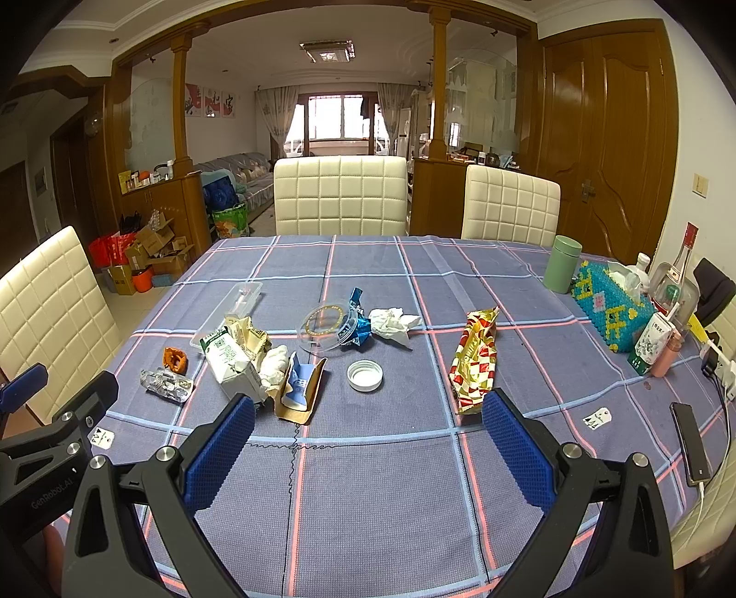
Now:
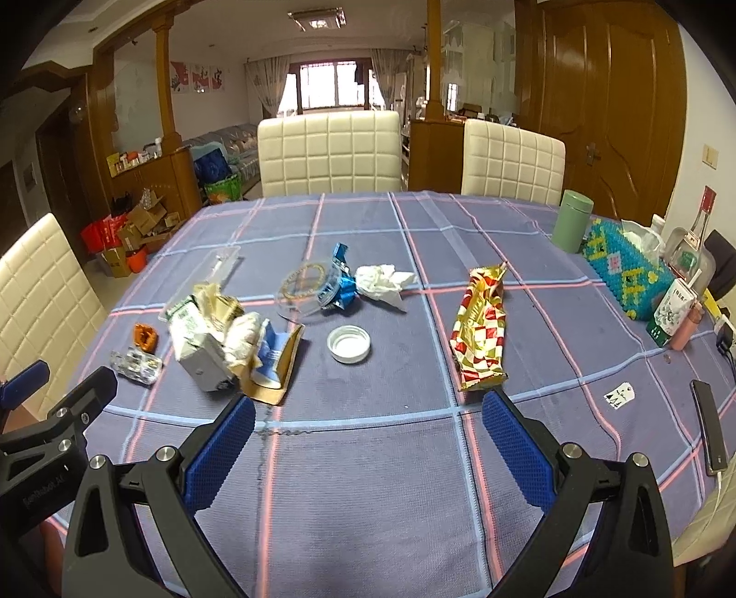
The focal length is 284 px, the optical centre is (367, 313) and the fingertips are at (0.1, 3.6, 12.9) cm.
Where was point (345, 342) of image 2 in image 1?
[362, 374]
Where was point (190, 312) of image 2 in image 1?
[227, 341]
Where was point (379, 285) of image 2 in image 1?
[390, 326]
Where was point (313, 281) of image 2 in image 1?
[332, 320]
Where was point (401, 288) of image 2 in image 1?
[408, 329]
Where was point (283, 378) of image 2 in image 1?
[309, 402]
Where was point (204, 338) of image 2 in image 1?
[245, 365]
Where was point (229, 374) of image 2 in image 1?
[264, 397]
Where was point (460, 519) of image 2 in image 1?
[457, 517]
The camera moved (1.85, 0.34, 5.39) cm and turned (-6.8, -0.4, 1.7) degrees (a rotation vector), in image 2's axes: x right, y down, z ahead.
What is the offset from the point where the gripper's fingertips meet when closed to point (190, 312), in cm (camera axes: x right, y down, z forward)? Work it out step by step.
In image 1: (227, 341)
Lens distortion: too large to triangulate
Depth ≈ 24.1 cm
Right of the camera ≈ -17.5 cm
Down from the camera ≈ -0.1 cm
Offset = (right, down, depth) - fingertips = (-17.5, -0.1, 24.1) - (0.1, 3.6, 12.9) = (-17.6, -3.7, 11.2) cm
Is that point where the fingertips would close? no
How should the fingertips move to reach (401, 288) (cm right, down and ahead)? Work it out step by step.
In image 1: (408, 329)
Lens distortion: small
Corrected for the turn = (408, 329) rotated by (6.8, 0.4, -1.7) degrees = (410, 294)
Parallax in x = 410 - 401 = 9 px, too small to triangulate
Depth ≈ 32.9 cm
Right of the camera = (x - centre x) * depth / focal length = (401 - 367) * 32.9 / 284 = 3.9 cm
Down from the camera = (y - centre y) * depth / focal length = (288 - 313) * 32.9 / 284 = -2.9 cm
Offset = (right, down, depth) - fingertips = (3.9, -2.9, 32.9) - (0.1, 3.6, 12.9) = (3.8, -6.5, 20.0) cm
Is that point where the fingertips would close? no
